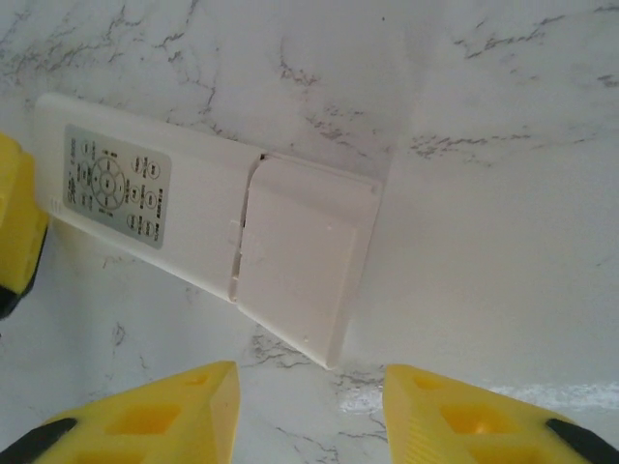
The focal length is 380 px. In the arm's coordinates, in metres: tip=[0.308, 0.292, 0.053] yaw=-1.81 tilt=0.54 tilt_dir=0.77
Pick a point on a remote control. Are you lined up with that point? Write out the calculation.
Remote control: pixel (213, 222)
Going straight down, the gripper lands at: (367, 325)
Gap right in the image ~ -0.049 m
Gap up in the image ~ 0.034 m
Image right, in the arm's axes = (cos(yaw), sin(yaw)) = (cos(-1.81), sin(-1.81)) = (-0.237, -0.972)
Image up, in the arm's axes = (-sin(yaw), cos(yaw)) = (0.972, -0.237)
Move = gap right * image right + gap up * image up = -0.049 * (-0.237, -0.972) + 0.034 * (0.972, -0.237) = (0.045, 0.040) m
New position = tip + move = (0.308, 0.292) + (0.045, 0.040) = (0.353, 0.332) m
Length of the move = sqrt(0.045**2 + 0.040**2) = 0.060 m
Lined up (within 0.02 m)? 0.060 >= 0.02, so no
